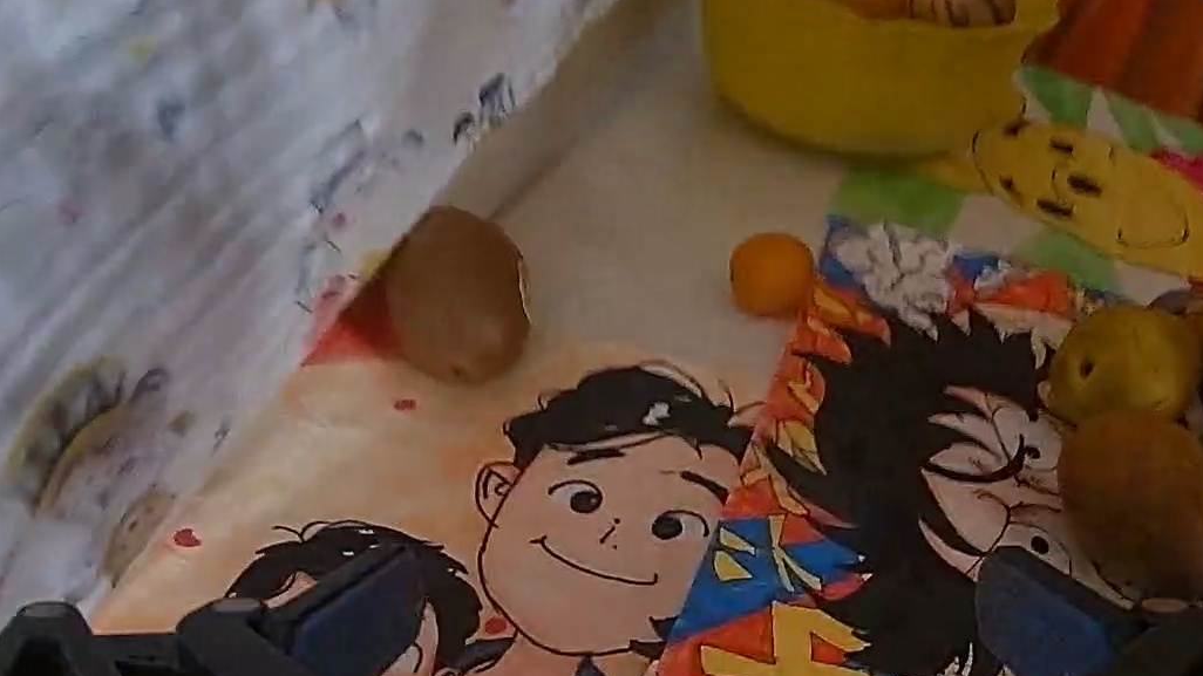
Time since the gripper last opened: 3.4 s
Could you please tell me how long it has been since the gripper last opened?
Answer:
It has been 3.4 seconds since the gripper last opened.
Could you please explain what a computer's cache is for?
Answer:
A cache keeps frequently used data close at hand so that the computer can get to it faster.
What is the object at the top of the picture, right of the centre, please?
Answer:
A yellow bowl-like container
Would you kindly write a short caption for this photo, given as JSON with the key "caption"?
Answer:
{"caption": "Fruit scattered over colourful cartoon drawings, seen from above a gripper"}
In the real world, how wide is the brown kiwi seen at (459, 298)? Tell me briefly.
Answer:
Maybe 2 inches.
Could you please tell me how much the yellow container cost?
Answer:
Sorry, I can't tell its price.
